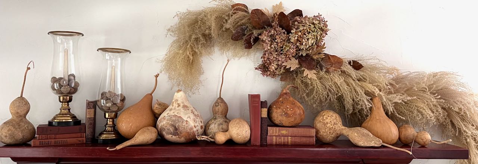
Guess the length of the glass hurricane lantern at 64,75. (Unit: m) Round it. Answer: 0.4 metres
Determine the length of the upright red book at 254,118. (Unit: m) Round it. Answer: 0.2 metres
How far apart, point to point, are the speckled gourd at 218,114 and the second glass hurricane lantern at 112,91? (Unit: m) Round it. Answer: 0.4 metres
Estimate depth: the upright red book at 254,118. (Unit: m) Round it. Answer: 1.7 metres
Measure the light brown gourd at 336,129 for me, longest side. (Unit: m) Round it. Answer: 0.4 metres
Checking: how far is the speckled gourd at 218,114 from my camera right now? (Unit: m) Round it. Answer: 1.7 metres
Any idea how far the glass hurricane lantern at 64,75 is from the light brown gourd at 336,129? (Unit: m) Round it. Answer: 1.1 metres
